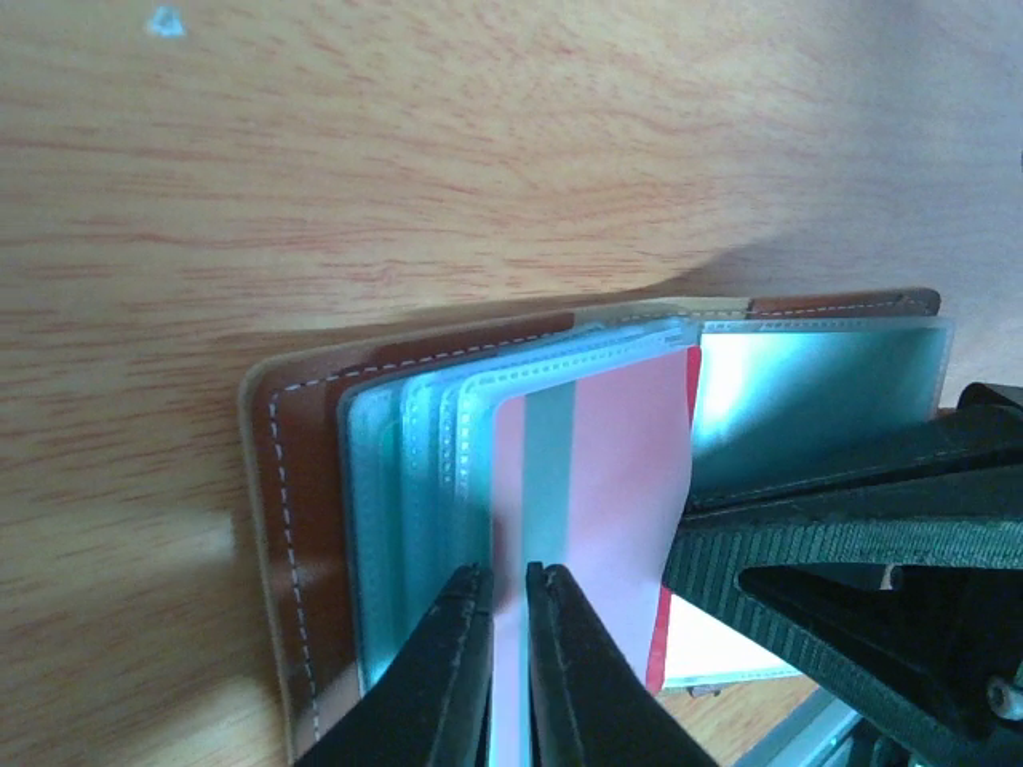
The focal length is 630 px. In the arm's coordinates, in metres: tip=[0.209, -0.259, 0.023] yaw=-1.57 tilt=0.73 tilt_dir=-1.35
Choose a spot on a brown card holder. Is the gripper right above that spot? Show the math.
Brown card holder: pixel (293, 392)
Spot straight below the gripper: (499, 591)
Offset right in the image ≈ -0.024 m
Offset up in the image ≈ 0.035 m
Image right, in the arm's axes = (cos(yaw), sin(yaw)) = (cos(-1.57), sin(-1.57)) = (0.001, -1.000)
Image up, in the arm's axes = (-sin(yaw), cos(yaw)) = (1.000, 0.001)
Move = offset right × image right + offset up × image up = -0.024 × (0.001, -1.000) + 0.035 × (1.000, 0.001) = (0.035, 0.024) m
New position = tip + move = (0.209, -0.259) + (0.035, 0.024) = (0.244, -0.235) m
Distance to move = √(0.035² + 0.024²) = 0.042 m
Lined up (within 0.02 m)? 0.042 ≥ 0.02, so no
